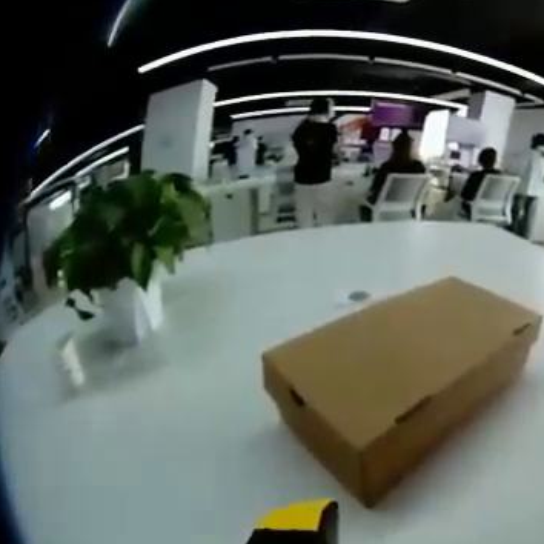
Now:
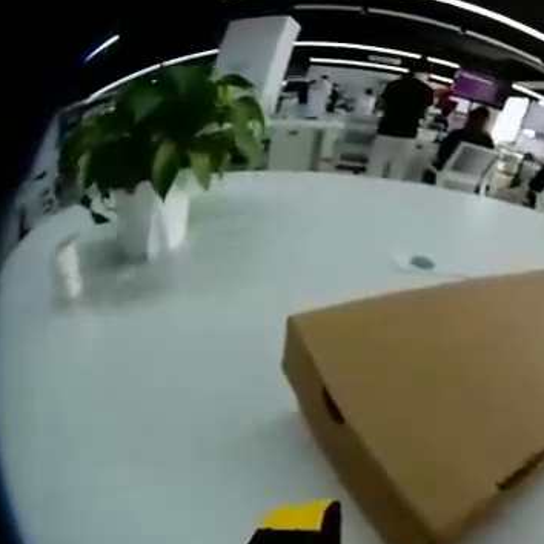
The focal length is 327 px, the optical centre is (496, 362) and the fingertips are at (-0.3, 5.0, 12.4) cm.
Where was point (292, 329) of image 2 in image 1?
[266, 360]
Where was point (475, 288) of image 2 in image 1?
[394, 303]
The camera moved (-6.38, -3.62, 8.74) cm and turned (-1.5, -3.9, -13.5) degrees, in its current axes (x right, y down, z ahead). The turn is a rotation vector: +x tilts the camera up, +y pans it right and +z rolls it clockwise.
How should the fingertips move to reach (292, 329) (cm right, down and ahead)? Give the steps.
In image 1: (266, 360)
Lens distortion: too large to triangulate
Depth ≈ 17.6 cm
Right of the camera ≈ -12.8 cm
Down from the camera ≈ -2.0 cm
Offset = (right, down, depth) − fingertips = (-12.8, -2.0, 17.6) − (-0.3, 5.0, 12.4) = (-12.5, -7.0, 5.2) cm
Between the fingers? no
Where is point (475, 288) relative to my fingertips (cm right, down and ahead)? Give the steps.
In image 1: (394, 303)
Lens distortion: too large to triangulate
Depth ≈ 27.9 cm
Right of the camera = (x − centre x) × depth ÷ focal length = (475 − 496) × 27.9 ÷ 327 = -1.8 cm
Down from the camera = (y − centre y) × depth ÷ focal length = (288 − 362) × 27.9 ÷ 327 = -6.3 cm
Offset = (right, down, depth) − fingertips = (-1.8, -6.3, 27.9) − (-0.3, 5.0, 12.4) = (-1.5, -11.3, 15.5) cm
Between the fingers? no
